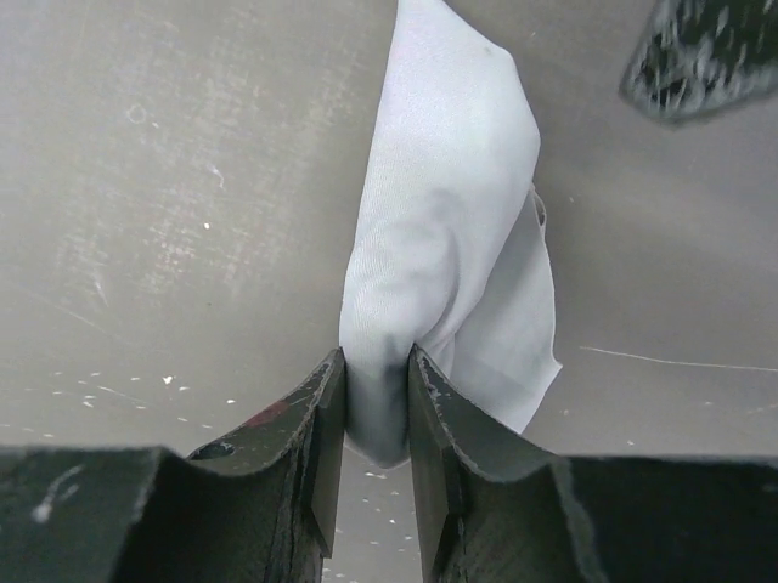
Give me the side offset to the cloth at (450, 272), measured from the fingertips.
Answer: Right 0.8 in
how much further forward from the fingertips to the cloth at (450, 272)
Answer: Roughly 0.3 in
